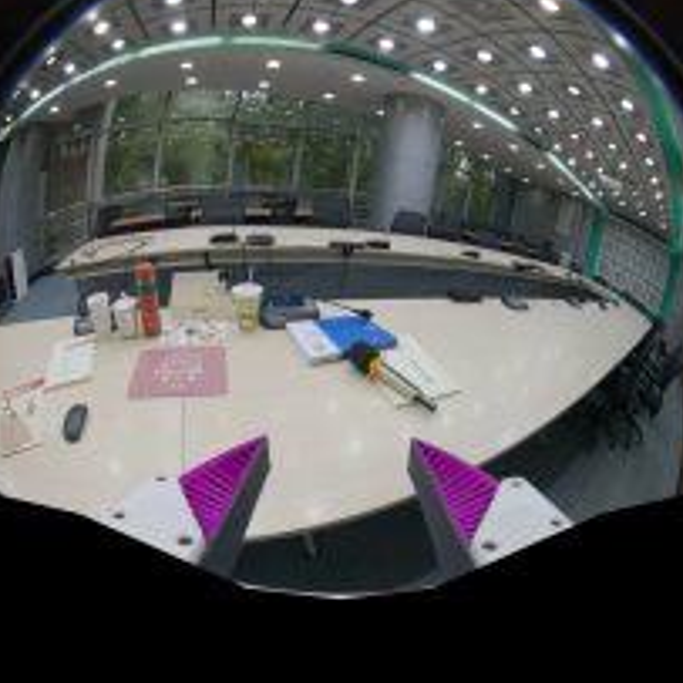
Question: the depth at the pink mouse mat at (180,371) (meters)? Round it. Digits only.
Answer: 0.66

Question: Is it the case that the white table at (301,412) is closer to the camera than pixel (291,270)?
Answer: yes

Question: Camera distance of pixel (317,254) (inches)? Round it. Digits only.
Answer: 82

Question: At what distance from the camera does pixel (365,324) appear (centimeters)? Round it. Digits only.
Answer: 97

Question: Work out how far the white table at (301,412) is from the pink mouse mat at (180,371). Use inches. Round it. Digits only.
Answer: 13

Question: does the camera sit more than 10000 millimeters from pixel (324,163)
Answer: no

